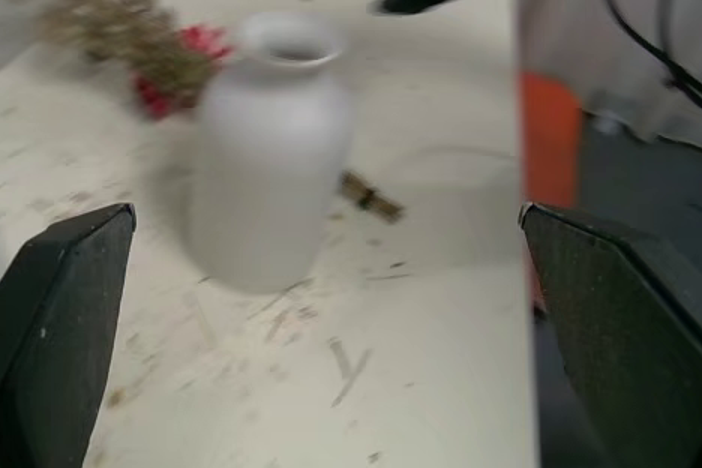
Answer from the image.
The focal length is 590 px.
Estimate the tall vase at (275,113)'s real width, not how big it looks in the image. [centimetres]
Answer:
6.8 cm
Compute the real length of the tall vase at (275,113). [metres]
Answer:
0.142 m
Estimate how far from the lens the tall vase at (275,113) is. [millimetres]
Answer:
249 mm
